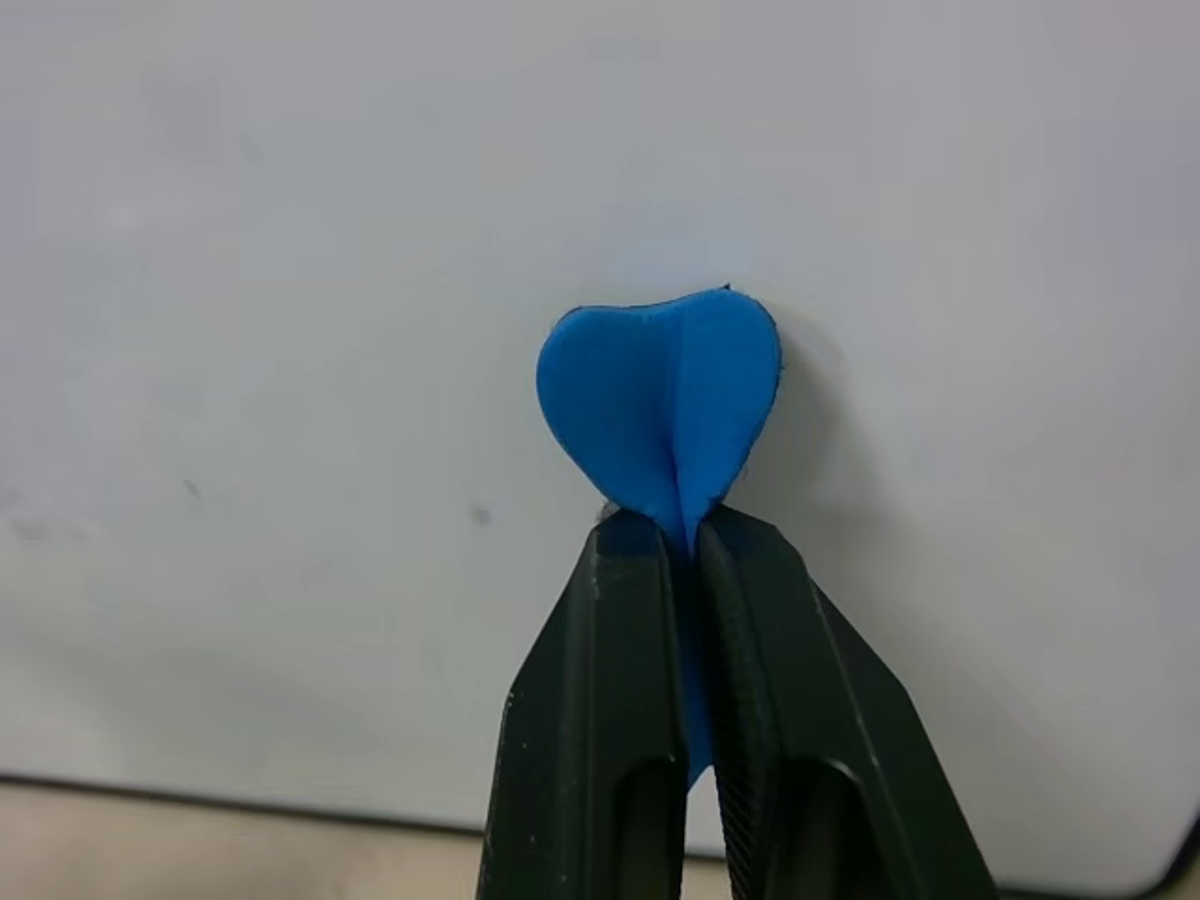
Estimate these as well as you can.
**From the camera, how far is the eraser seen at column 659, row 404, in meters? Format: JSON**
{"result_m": 0.092}

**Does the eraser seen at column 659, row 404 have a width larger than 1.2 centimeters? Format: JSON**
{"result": true}

